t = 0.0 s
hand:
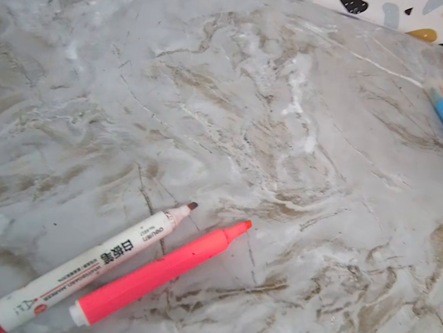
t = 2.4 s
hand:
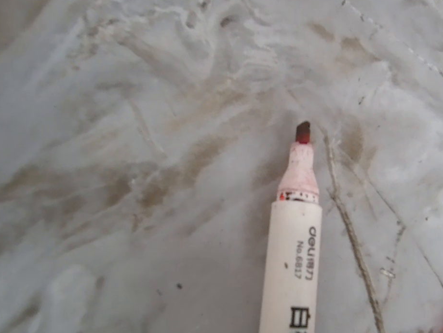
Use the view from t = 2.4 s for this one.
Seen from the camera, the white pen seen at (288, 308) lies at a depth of 8.4 cm.
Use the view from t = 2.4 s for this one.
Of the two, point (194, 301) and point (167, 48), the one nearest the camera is point (194, 301).
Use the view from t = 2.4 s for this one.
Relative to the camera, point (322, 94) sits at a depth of 11.5 cm.
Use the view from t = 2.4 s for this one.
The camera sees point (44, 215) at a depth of 10.7 cm.
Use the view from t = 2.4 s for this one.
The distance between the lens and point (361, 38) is 12.0 cm.
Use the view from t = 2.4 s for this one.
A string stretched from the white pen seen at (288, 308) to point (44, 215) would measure 7.6 cm.
